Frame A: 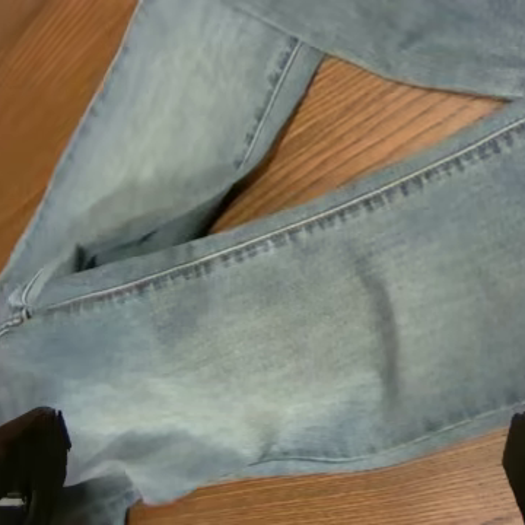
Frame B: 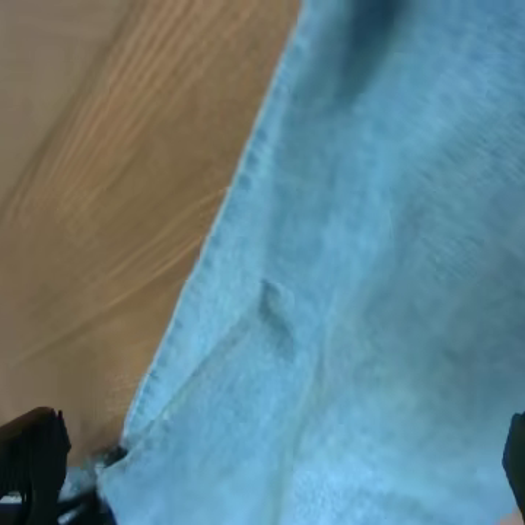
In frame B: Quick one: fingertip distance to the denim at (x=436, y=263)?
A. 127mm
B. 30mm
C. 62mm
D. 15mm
A
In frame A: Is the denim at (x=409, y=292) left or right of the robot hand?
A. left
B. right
B
